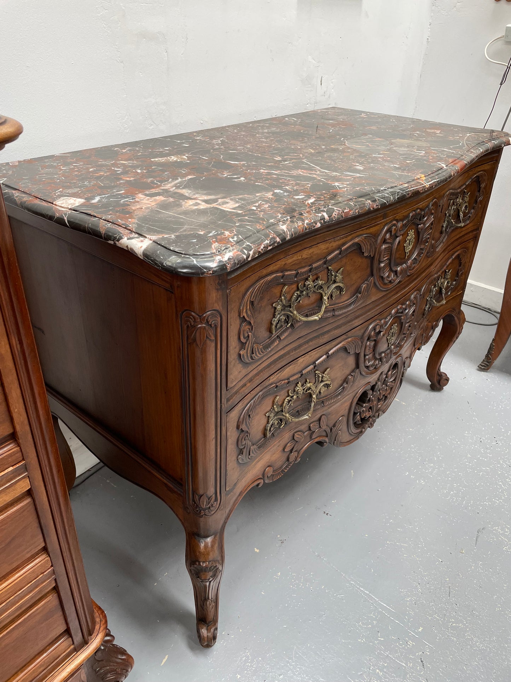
more distant: the spot at 391,551 or the carved scroll ornament seen at 291,411: the spot at 391,551
camera-to-top drawer seen at 346,272 distance: 1.69m
the carved leg foot seen at 205,582 distance from lens: 1.69m
range offset the spot at 242,110 behind the spot at 33,4: 0.70m
the spot at 65,351 depth (from camera): 1.72m
